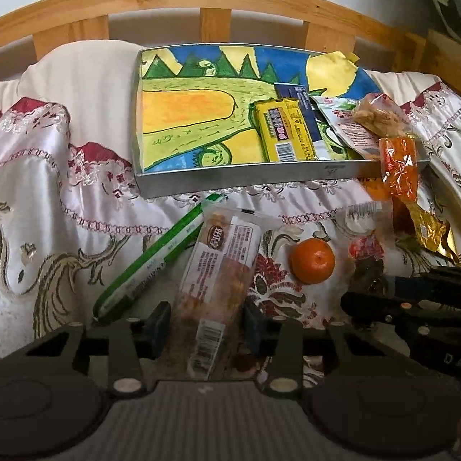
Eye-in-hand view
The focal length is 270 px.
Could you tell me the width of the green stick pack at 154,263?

The width across the green stick pack at 154,263 works out to 1.8 centimetres.

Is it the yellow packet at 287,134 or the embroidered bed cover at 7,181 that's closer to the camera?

Of the embroidered bed cover at 7,181 and the yellow packet at 287,134, the one nearer the lens is the embroidered bed cover.

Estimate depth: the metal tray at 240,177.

From the lens, the metal tray at 240,177 is about 22.9 centimetres away.

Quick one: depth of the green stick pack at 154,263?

From the lens, the green stick pack at 154,263 is about 18.1 centimetres away.

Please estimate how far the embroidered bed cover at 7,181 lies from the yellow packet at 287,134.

Going straight from the embroidered bed cover at 7,181 to the yellow packet at 287,134 covers 26.2 centimetres.

